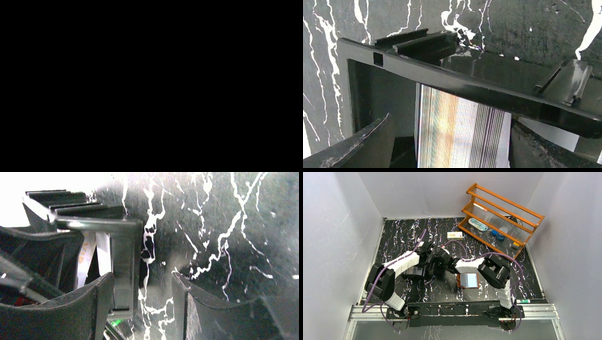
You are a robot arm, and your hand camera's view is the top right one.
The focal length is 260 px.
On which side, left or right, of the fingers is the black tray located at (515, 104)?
Right.
